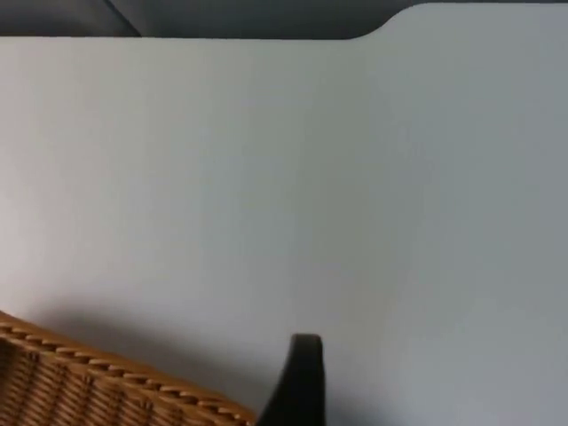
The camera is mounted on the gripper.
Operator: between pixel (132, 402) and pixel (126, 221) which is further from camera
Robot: pixel (126, 221)
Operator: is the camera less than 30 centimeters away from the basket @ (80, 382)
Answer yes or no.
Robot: no
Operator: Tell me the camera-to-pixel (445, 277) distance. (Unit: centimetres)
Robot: 40 centimeters
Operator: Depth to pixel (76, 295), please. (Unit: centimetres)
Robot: 44 centimeters
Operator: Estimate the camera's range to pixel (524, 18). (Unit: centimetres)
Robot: 42 centimeters
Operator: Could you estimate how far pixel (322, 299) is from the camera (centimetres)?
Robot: 41 centimeters
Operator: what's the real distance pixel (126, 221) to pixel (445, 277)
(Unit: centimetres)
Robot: 26 centimeters
